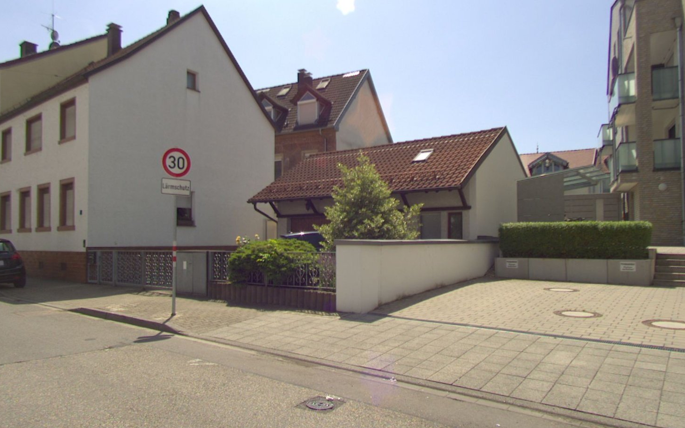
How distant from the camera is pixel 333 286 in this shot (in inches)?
383

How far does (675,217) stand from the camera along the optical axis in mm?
18428

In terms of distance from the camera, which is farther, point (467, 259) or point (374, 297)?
point (467, 259)

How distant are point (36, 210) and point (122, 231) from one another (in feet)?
14.9

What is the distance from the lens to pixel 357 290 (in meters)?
8.76

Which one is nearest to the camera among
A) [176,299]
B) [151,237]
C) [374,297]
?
[374,297]

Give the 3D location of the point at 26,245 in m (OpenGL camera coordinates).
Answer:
(-13.02, -1.24, -18.67)

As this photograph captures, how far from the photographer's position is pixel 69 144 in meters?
16.5

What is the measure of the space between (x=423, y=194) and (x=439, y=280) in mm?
5148

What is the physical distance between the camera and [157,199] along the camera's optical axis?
1802 centimetres

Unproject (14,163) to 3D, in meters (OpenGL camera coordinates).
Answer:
(-14.27, 2.15, -19.76)

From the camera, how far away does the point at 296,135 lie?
30064 millimetres

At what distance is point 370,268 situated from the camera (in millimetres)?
9022

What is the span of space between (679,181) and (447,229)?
9.78 m

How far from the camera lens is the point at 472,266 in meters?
13.5

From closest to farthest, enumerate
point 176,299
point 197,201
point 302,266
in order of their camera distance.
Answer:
1. point 302,266
2. point 176,299
3. point 197,201

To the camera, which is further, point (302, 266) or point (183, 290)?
point (183, 290)

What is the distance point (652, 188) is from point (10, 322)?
2123 cm

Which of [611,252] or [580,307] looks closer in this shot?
[580,307]

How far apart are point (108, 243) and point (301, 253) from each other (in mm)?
9482

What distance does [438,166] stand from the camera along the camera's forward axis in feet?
53.2

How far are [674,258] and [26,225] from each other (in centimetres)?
2291

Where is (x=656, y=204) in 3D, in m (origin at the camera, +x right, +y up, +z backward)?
(12.13, 0.33, -18.70)
